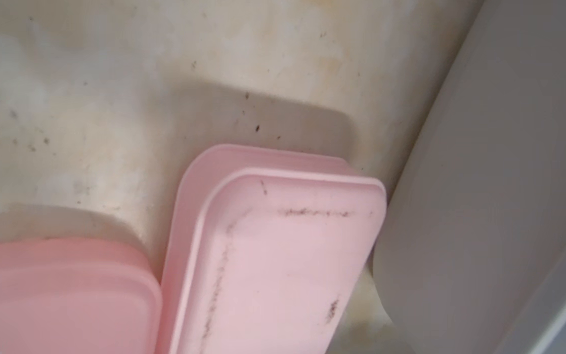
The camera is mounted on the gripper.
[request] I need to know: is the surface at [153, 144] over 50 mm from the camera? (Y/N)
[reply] Y
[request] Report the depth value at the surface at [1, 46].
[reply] approx. 7.9 cm
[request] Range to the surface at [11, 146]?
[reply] approx. 8.7 cm
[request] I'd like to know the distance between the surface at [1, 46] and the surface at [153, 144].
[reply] approx. 4.9 cm
